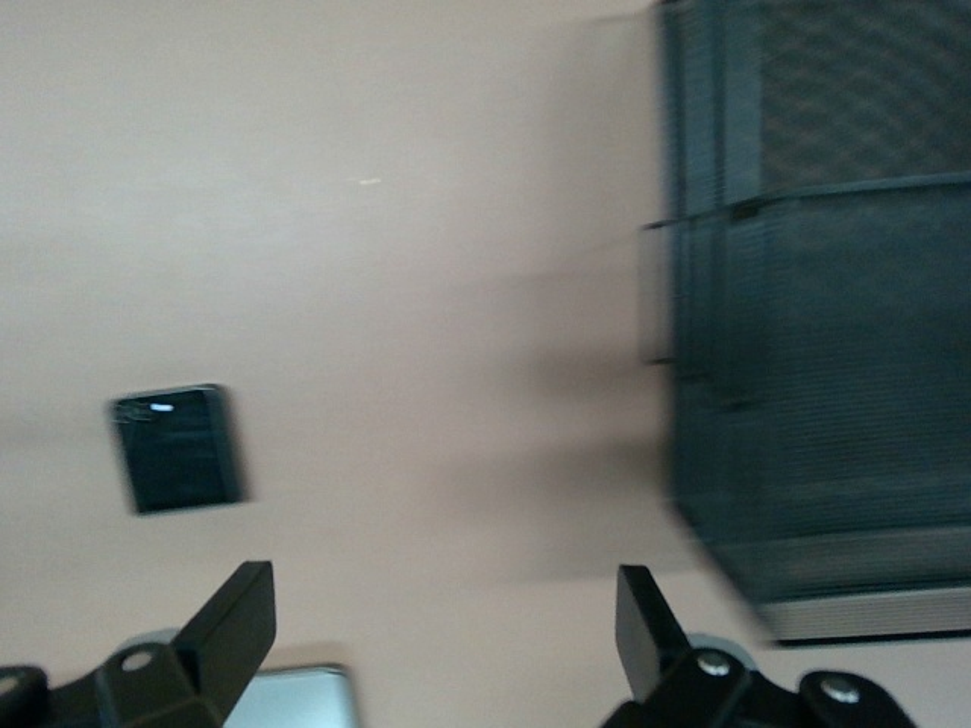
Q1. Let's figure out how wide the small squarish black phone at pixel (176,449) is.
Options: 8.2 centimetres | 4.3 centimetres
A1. 8.2 centimetres

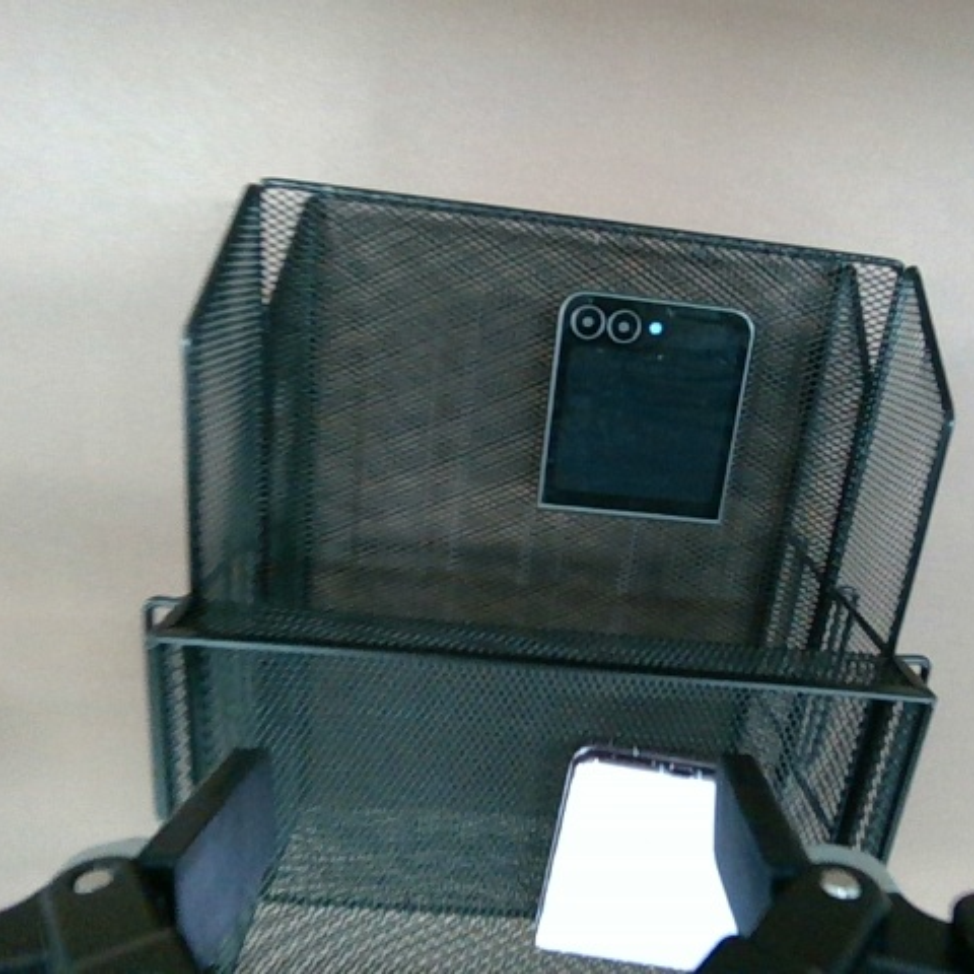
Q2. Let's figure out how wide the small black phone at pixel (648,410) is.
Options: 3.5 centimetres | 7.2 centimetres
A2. 7.2 centimetres

